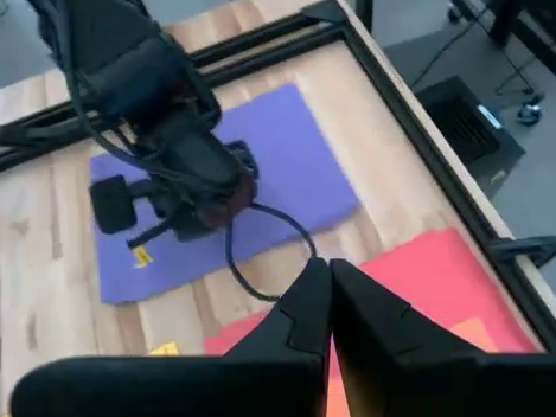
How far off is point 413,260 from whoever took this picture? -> 0.451 m
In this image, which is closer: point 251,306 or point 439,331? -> Point 439,331
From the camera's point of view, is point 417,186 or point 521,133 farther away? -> Point 521,133
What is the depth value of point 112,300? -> 0.493 m
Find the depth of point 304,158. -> 0.540 m
